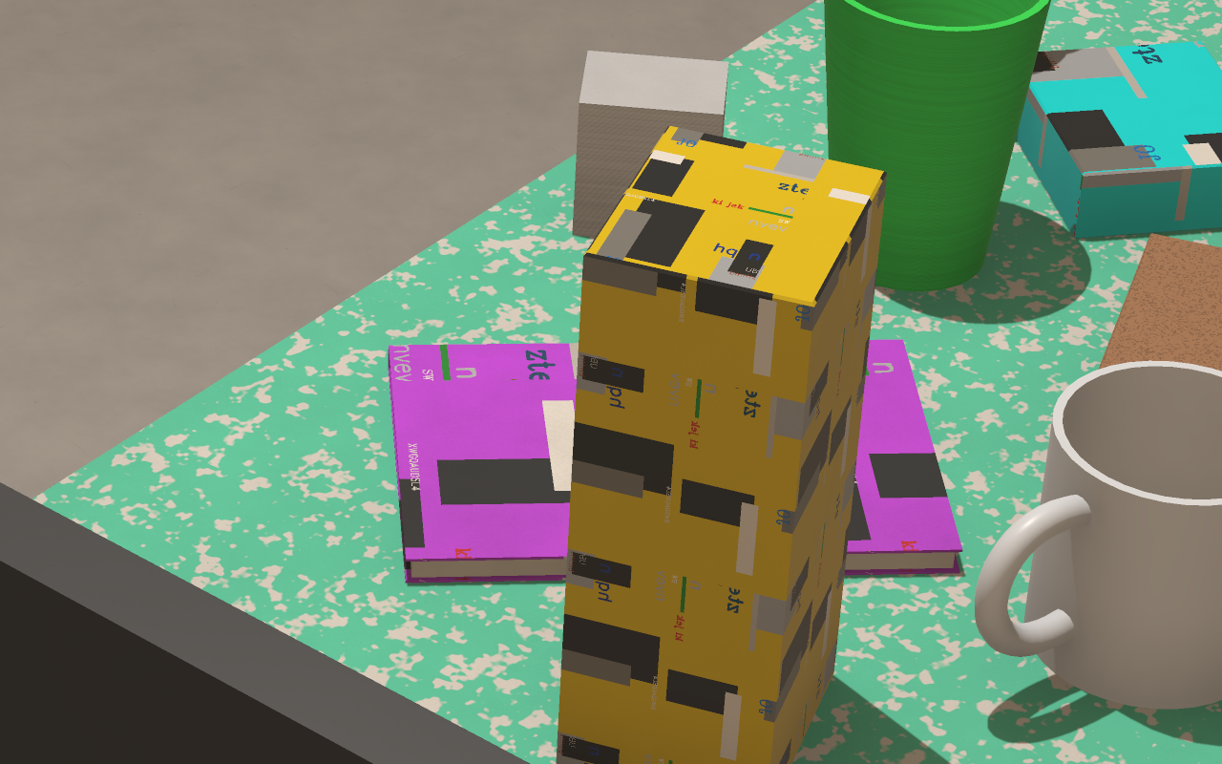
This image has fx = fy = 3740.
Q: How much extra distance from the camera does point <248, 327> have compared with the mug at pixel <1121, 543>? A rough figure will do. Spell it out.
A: One hundred seventy-six centimetres.
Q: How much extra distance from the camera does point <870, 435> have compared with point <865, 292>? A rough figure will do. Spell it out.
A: Eighteen centimetres.
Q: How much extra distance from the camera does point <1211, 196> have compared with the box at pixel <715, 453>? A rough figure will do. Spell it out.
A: Thirty-four centimetres.
